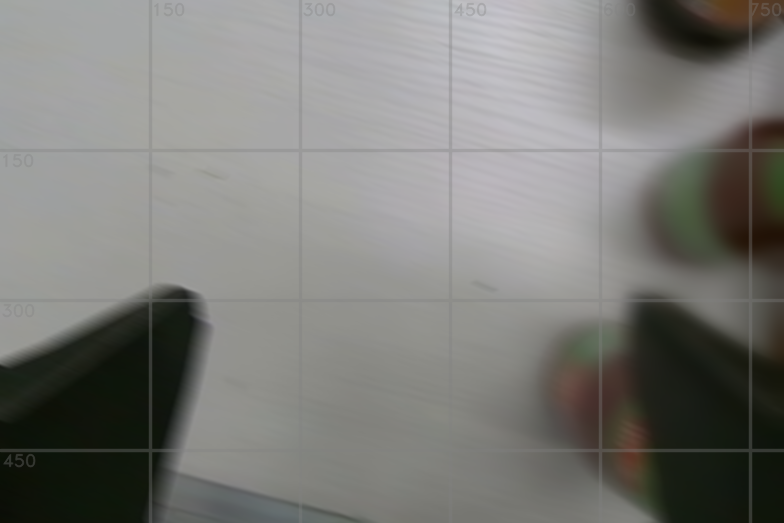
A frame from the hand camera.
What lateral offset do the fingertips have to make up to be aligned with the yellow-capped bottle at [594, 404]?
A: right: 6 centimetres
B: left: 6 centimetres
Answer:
A
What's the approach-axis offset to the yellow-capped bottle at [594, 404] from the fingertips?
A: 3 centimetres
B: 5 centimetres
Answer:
A
